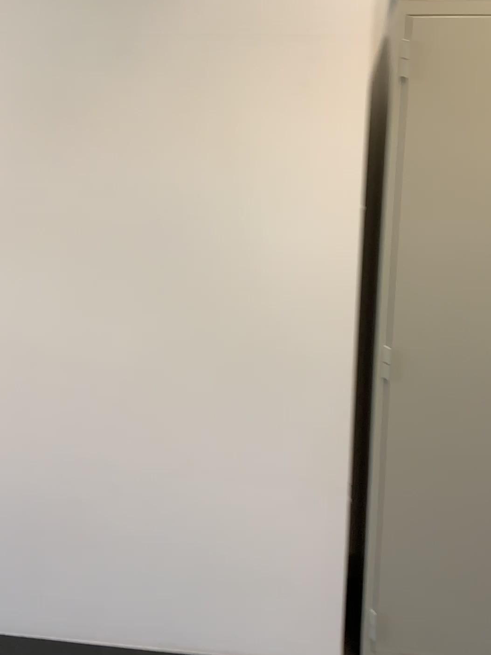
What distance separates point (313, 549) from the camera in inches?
87.9

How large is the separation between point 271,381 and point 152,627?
879 millimetres

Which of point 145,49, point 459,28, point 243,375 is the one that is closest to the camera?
point 459,28

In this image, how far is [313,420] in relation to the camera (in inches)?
84.0

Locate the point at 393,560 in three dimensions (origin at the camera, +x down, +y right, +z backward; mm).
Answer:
(666, 426, -2188)

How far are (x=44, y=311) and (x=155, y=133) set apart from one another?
61 cm

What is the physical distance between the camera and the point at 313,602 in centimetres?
227

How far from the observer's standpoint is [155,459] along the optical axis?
223 centimetres

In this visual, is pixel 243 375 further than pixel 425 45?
Yes

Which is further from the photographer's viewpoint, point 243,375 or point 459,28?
point 243,375

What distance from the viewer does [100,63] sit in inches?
77.2

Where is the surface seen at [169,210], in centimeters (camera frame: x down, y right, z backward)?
(-32, -21, -204)

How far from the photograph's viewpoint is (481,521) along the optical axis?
83.7 inches

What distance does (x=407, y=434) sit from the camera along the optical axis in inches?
82.1

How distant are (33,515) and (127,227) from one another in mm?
943

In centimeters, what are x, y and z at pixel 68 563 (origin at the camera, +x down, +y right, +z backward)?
(72, -54, -235)

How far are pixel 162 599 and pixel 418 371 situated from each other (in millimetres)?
1053

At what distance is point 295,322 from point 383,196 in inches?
16.4

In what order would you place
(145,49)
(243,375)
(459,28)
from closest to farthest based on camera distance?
1. (459,28)
2. (145,49)
3. (243,375)

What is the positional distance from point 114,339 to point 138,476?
1.38ft

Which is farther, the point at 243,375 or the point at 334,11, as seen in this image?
the point at 243,375

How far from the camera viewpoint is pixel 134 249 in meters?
2.08

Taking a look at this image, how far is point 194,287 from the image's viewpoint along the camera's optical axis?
6.83ft
